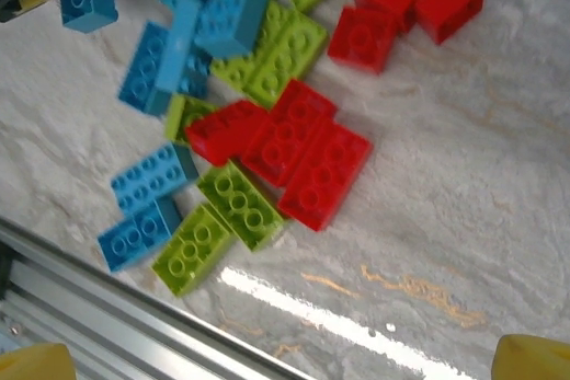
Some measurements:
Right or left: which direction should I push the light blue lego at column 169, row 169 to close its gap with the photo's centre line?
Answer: right
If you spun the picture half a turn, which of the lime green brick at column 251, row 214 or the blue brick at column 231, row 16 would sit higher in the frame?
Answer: the lime green brick
